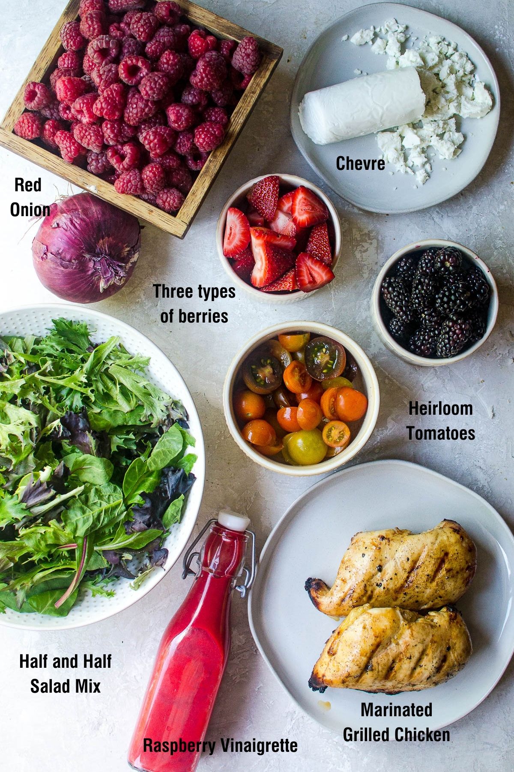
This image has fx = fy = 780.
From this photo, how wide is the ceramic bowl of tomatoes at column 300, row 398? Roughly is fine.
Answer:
roughly 5in
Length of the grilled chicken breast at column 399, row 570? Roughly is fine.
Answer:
roughly 5in
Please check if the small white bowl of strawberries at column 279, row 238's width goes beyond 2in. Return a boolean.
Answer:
true
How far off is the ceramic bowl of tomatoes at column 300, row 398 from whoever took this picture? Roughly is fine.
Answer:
roughly 25in
